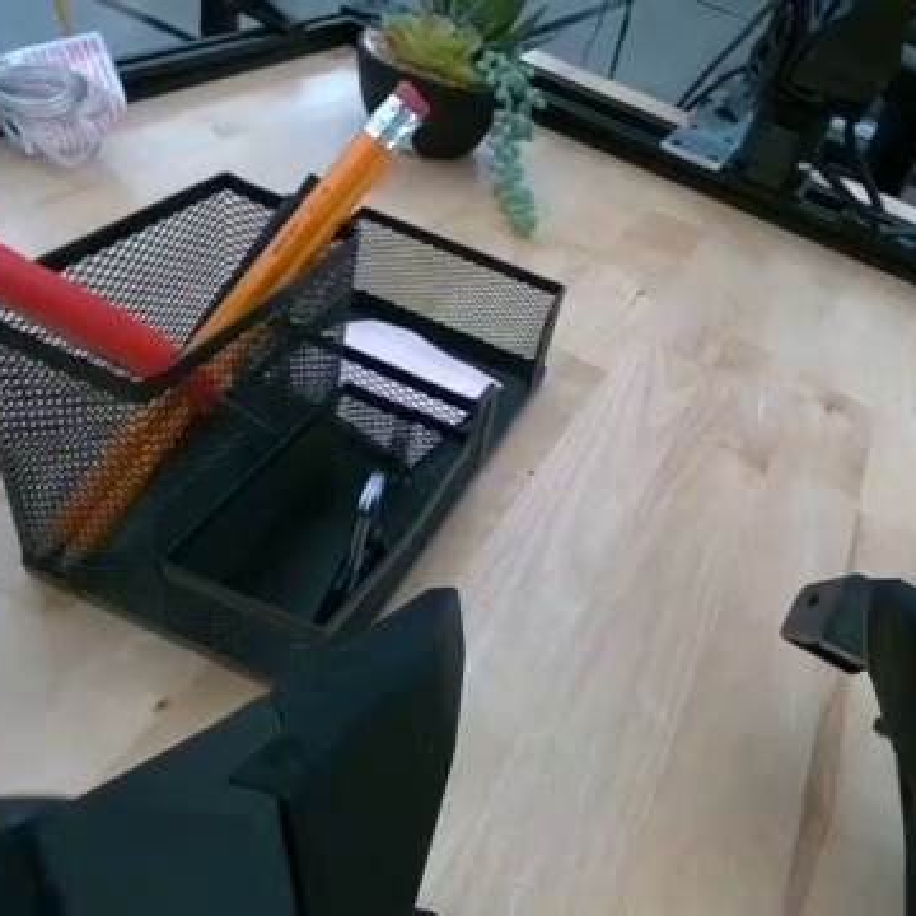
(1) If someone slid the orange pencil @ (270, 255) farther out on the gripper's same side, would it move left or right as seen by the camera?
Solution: Left
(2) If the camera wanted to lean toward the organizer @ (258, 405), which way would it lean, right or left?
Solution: Left
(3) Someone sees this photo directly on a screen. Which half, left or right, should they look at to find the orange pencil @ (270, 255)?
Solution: Left
